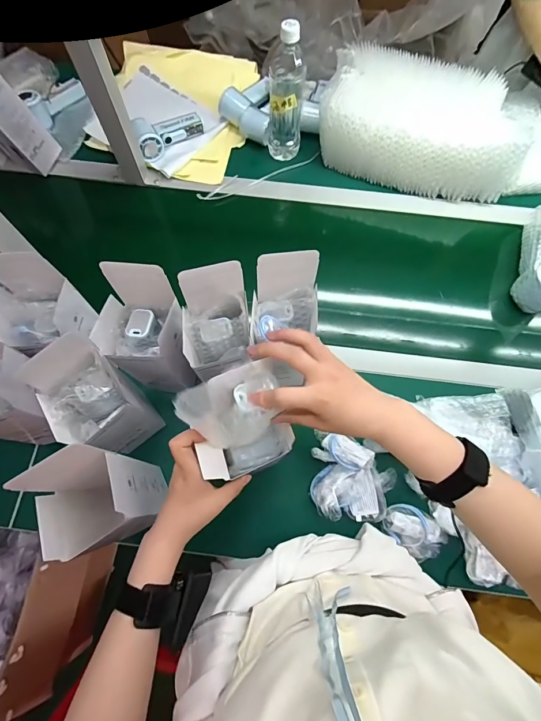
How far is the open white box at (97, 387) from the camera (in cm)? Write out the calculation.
Edges: (46, 346), (130, 452)
Real size ≈ 17.1 cm
Apparent size = √((130 - 46)² + (452 - 346)²) = 135 px
Focal length ≈ 360 px
Depth = focal length × real size / apparent size = 360 × 17.1 / 135 = 45.6 cm
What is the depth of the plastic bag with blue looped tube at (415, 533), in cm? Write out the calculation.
Edges: (388, 507), (439, 553)
Real size ≈ 9.8 cm
Apparent size = √((439 - 388)² + (553 - 507)²) = 69 px
Depth = focal length × real size / apparent size = 360 × 9.8 / 69 = 51.1 cm
